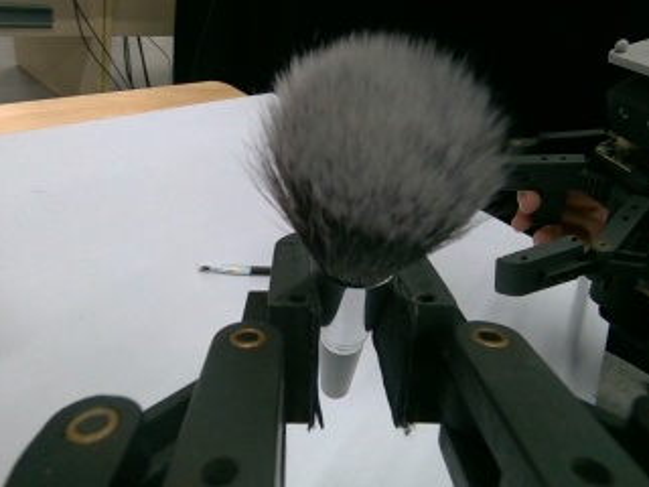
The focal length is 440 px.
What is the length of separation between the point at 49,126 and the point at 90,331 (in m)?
0.295

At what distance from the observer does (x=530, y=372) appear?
0.214 ft

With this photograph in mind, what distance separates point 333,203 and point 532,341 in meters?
0.354

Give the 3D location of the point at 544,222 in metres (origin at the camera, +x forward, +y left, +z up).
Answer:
(0.293, -0.142, 0.014)

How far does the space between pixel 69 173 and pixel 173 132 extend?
133 mm

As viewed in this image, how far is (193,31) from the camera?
140.4cm

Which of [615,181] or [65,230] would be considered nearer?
[615,181]

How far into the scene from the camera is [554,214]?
28.9 centimetres

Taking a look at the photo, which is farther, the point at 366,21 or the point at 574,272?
the point at 366,21

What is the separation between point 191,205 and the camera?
1.224 feet

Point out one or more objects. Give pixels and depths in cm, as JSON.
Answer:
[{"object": "fluffy makeup brush", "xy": [380, 153], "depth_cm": 6.5}]

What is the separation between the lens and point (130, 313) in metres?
0.266

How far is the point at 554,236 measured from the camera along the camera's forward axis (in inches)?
11.53

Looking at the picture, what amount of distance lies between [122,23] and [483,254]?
1.549 m

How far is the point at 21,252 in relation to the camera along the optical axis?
0.276 meters

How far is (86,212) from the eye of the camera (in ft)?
1.067

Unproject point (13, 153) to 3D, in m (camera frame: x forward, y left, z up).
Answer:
(0.353, 0.262, 0.076)

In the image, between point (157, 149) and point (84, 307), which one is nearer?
point (84, 307)
